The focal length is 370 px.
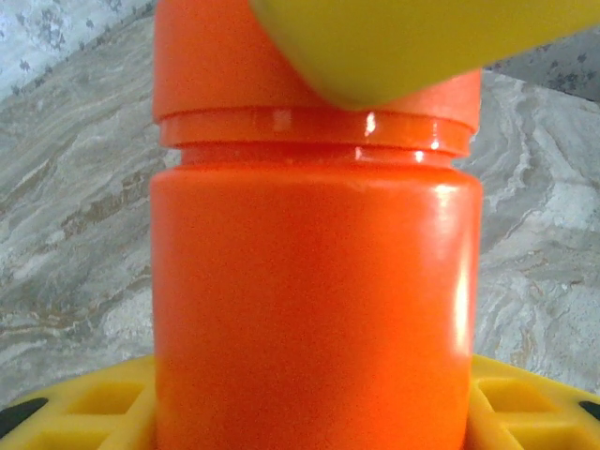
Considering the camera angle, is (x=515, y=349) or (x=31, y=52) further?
(x=31, y=52)

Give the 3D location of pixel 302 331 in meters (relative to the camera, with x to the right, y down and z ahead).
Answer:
(0.000, 0.014, 0.048)

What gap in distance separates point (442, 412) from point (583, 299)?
1.216ft

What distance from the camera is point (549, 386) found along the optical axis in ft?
0.217

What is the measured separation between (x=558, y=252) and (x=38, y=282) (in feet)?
1.620

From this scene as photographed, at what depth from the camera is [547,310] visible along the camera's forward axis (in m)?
0.330

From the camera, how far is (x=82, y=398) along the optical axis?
2.51 inches

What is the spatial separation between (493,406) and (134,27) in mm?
659

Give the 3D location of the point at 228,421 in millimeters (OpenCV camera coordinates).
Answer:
(-11, 28, 52)

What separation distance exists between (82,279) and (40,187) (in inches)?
5.15

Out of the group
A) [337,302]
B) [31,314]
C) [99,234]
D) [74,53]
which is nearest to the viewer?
[337,302]

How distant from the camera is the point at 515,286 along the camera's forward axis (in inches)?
13.48

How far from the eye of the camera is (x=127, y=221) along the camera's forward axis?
1.195ft

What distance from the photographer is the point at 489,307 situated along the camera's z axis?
1.081 ft

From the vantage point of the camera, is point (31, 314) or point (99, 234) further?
point (99, 234)

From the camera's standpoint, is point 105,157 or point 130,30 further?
point 130,30

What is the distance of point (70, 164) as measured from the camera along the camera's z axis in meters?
0.402

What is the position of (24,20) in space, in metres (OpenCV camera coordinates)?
(-0.346, -0.254, 0.452)

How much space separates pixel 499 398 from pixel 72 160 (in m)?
0.459

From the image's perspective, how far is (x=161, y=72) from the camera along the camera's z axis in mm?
55

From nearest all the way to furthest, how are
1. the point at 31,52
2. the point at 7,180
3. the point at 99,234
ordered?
the point at 99,234 → the point at 7,180 → the point at 31,52

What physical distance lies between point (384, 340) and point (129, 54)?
0.592 meters

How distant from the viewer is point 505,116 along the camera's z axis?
0.475 meters
